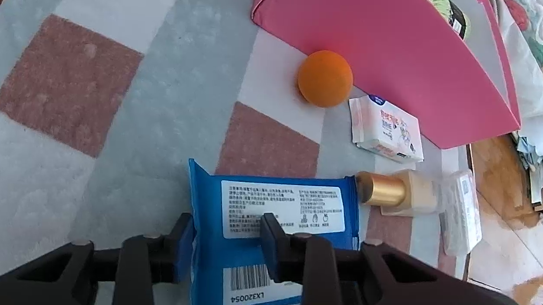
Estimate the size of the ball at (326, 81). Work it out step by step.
Real size ≈ 3.9 cm
Endpoints: (312, 53), (337, 104)
Size in pixels = √((337 − 312)² + (104 − 53)²) = 57 px
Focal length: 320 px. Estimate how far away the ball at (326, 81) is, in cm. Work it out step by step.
Distance from the camera = focal length × real size / size in pixels = 320 × 3.9 / 57 = 21.9 cm
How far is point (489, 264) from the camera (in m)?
0.36
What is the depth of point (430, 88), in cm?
23.2
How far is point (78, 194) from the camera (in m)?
0.15
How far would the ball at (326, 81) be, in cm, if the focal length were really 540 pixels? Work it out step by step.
Distance from the camera = focal length × real size / size in pixels = 540 × 3.9 / 57 = 36.9 cm
